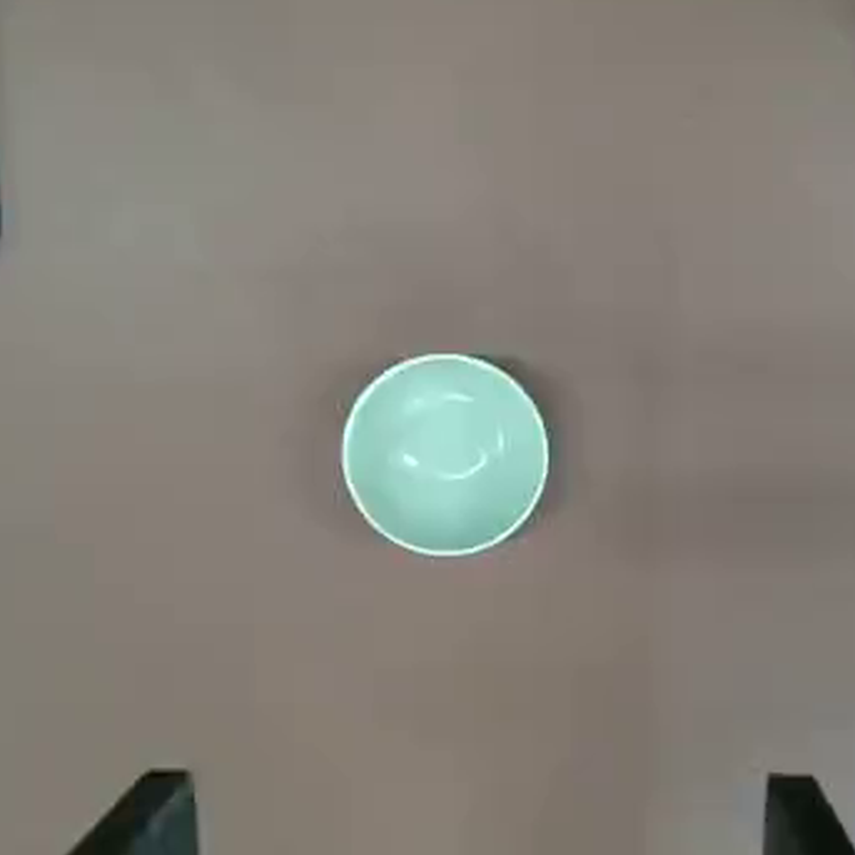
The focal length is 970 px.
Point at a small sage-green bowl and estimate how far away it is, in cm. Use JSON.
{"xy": [447, 452], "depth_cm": 60.0}
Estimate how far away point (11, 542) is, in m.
0.62
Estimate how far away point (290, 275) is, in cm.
59.5
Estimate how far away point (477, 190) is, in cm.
58.9
